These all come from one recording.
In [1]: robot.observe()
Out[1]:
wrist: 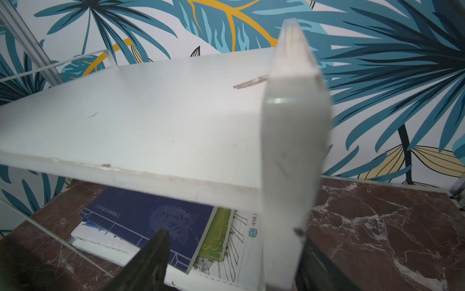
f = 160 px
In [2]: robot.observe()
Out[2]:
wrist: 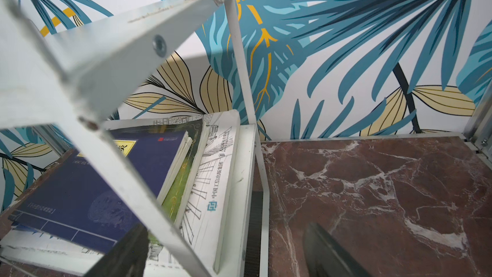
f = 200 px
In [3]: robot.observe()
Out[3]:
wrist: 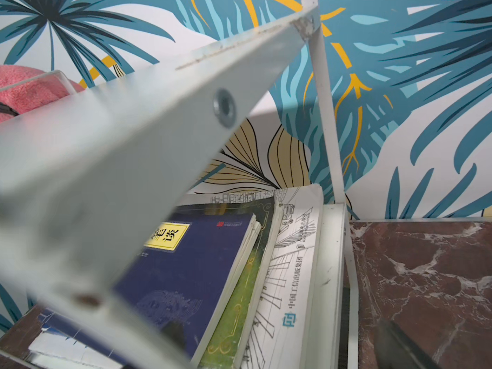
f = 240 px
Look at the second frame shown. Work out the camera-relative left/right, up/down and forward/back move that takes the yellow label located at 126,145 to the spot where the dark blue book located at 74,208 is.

2.8 cm to the left; 5.6 cm down; 5.5 cm back

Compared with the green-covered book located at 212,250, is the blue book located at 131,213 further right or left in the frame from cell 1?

Left

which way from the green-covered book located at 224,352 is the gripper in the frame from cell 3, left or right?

Right

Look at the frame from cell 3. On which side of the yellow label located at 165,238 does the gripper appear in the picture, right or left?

Right

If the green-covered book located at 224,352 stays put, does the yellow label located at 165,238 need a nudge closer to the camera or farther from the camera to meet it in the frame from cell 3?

Closer

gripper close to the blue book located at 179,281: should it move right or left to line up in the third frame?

Left

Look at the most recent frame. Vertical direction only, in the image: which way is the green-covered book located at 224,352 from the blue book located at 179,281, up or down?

Down

